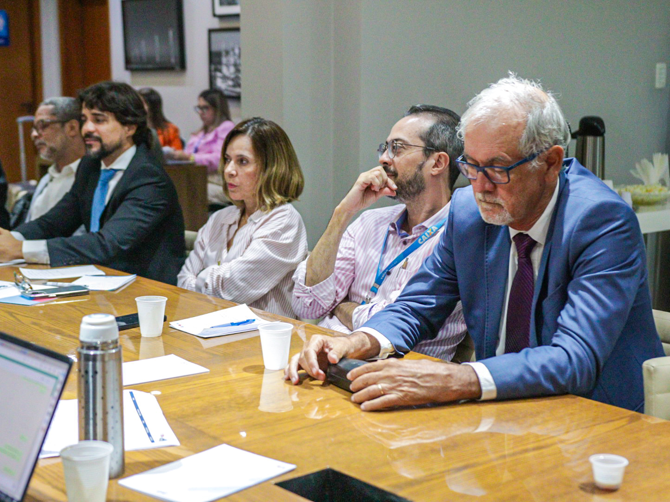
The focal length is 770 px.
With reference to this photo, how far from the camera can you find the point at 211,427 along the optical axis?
1334 millimetres

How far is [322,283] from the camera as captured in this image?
2.50m

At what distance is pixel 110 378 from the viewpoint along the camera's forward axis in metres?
1.06

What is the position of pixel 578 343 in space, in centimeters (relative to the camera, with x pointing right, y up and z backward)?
(49, -19, -157)

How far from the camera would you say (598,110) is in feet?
14.9

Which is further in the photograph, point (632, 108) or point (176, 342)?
point (632, 108)

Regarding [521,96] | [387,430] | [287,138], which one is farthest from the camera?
[287,138]

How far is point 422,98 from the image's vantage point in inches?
144

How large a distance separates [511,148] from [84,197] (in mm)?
2316

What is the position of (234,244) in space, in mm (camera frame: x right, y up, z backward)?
(-380, 24, -2901)

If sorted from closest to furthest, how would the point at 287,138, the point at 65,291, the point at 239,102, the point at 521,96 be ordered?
the point at 521,96, the point at 65,291, the point at 287,138, the point at 239,102

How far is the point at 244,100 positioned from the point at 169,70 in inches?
174

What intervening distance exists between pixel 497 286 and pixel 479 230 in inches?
5.7

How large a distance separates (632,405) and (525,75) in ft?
8.63

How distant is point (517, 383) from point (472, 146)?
0.57 metres

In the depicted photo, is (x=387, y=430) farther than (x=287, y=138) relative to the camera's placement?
No

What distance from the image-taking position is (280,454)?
122cm

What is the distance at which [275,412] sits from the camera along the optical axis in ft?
4.64

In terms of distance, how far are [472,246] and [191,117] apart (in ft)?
20.5

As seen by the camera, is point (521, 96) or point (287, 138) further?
point (287, 138)

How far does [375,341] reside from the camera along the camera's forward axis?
176cm

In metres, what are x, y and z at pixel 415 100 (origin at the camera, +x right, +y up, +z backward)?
(0.38, 0.71, -3.63)

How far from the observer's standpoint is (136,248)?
3170 millimetres
